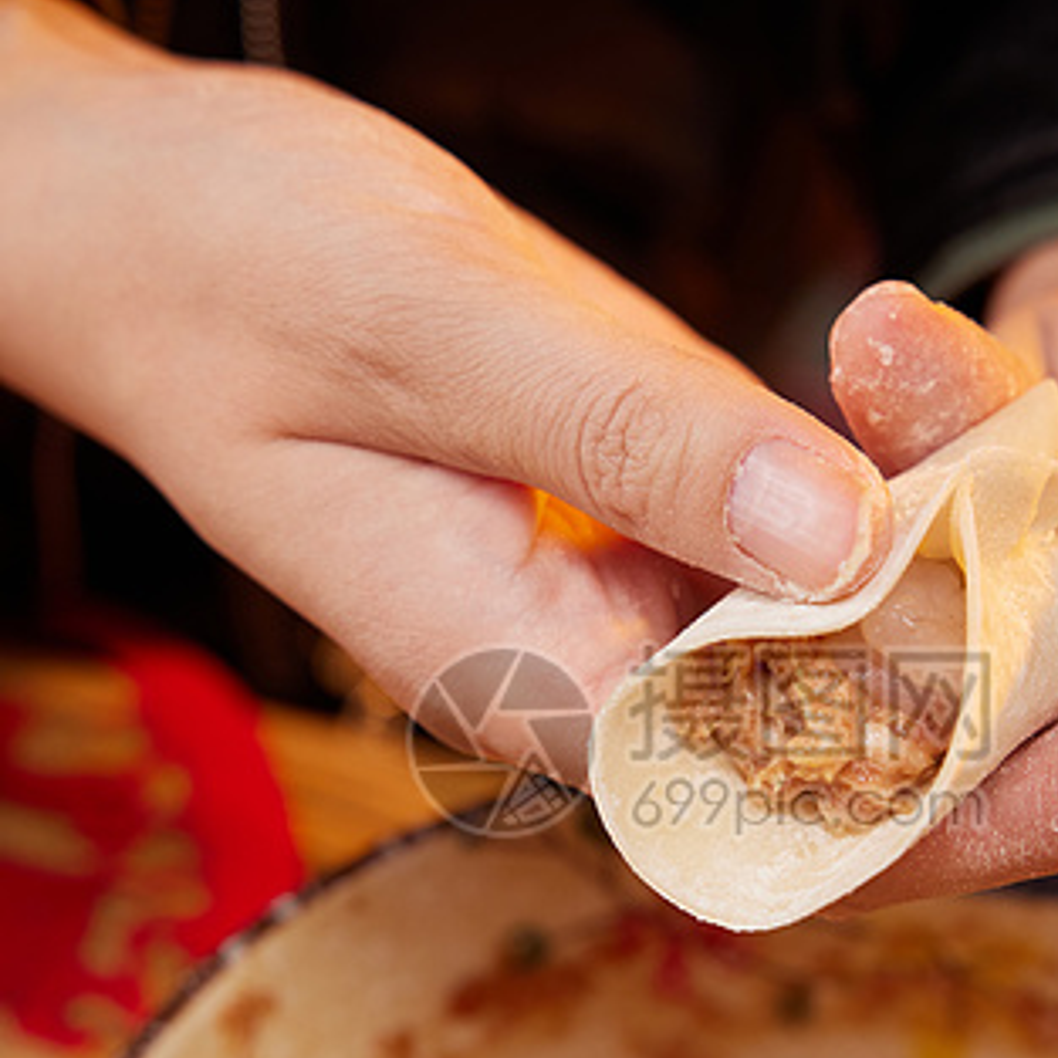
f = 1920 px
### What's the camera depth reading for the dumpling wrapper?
Approx. 20.2 cm.

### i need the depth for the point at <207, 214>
Approx. 22.1 cm.

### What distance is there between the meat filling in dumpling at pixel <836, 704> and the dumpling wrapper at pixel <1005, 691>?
Approx. 2.0 cm.

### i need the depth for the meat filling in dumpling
Approx. 21.2 cm.

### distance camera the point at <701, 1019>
Approx. 28.7 cm.

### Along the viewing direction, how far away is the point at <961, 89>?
Approx. 31.0 cm.

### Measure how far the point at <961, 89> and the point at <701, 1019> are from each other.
Approx. 15.4 cm.

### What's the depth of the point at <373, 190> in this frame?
Approx. 21.7 cm.

